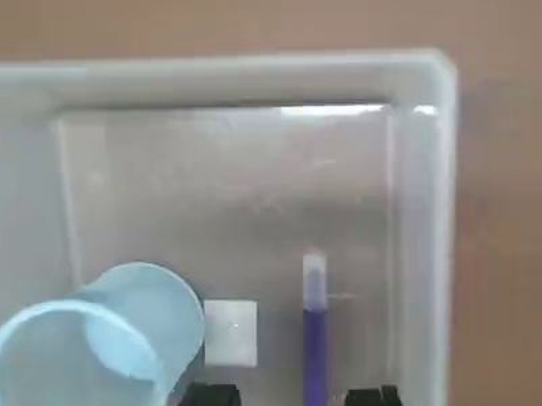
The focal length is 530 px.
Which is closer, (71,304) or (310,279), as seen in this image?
(71,304)

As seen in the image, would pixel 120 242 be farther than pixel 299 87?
Yes

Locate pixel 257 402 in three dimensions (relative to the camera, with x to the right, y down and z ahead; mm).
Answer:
(-9, 139, 359)

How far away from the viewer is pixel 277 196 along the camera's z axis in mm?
341

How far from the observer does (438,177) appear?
0.776ft

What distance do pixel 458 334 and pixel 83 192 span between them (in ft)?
0.871

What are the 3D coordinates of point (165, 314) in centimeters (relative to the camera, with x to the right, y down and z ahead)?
(-6.0, 6.4, 30.5)

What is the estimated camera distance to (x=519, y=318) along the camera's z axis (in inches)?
13.22

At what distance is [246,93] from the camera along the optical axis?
0.327 meters

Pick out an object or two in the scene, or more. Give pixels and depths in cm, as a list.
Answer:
- small white label (231, 331): 35.4 cm
- holder (82, 372): 35.5 cm
- marker (314, 349): 34.5 cm

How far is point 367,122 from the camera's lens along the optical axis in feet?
1.084

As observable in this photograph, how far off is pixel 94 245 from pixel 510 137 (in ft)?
0.913

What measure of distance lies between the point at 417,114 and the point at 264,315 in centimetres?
16.4

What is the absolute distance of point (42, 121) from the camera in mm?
343

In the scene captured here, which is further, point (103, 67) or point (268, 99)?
point (268, 99)

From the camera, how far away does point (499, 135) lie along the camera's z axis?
12.81 inches

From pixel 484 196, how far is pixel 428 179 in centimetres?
9.7

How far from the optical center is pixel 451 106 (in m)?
0.230
